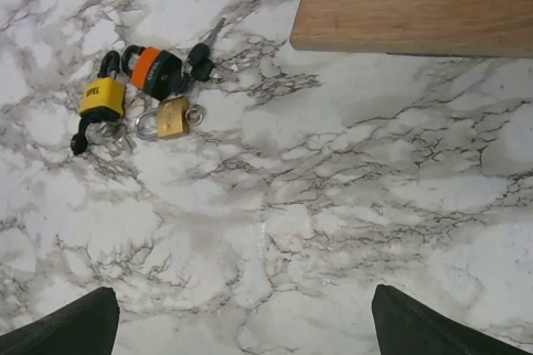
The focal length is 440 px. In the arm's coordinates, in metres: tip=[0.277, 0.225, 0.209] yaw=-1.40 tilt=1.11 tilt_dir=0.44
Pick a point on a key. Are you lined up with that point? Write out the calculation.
Key: at (199, 53)
Where the gripper would land if lowered vertically: (382, 304)
Gap right in the picture: about -0.152 m
Gap up in the picture: about 0.239 m
Picture right, in the arm's axes = (cos(yaw), sin(yaw)) = (cos(-1.40), sin(-1.40)) = (0.170, -0.985)
Picture up, in the arm's axes = (-sin(yaw), cos(yaw)) = (0.985, 0.170)
Move = gap right * picture right + gap up * picture up = -0.152 * (0.170, -0.985) + 0.239 * (0.985, 0.170) = (0.210, 0.190) m
Goal = tip + move = (0.277, 0.225) + (0.210, 0.190) = (0.487, 0.415) m
Distance to move = sqrt(0.210^2 + 0.190^2) = 0.283 m
Lined up (within 0.02 m)? 0.283 >= 0.02, so no
